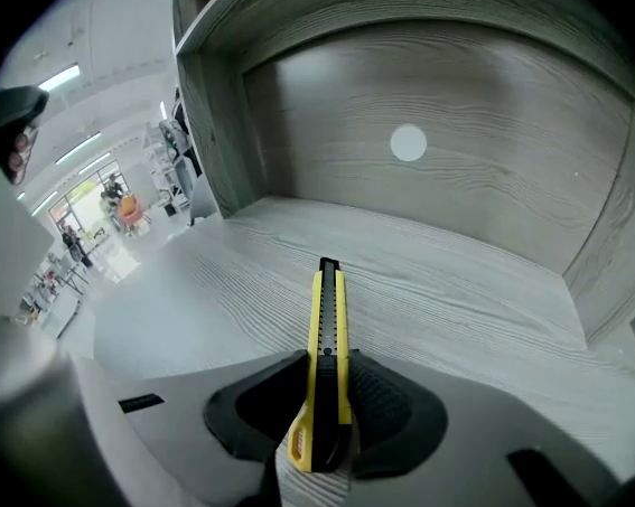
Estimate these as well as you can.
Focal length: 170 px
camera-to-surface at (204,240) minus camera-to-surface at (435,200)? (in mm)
approx. 75 millimetres
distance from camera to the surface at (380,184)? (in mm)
approx. 247 millimetres
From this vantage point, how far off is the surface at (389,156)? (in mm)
approx. 213 millimetres
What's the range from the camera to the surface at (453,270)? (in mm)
approx. 155 millimetres
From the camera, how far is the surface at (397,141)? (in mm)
approx. 195 millimetres
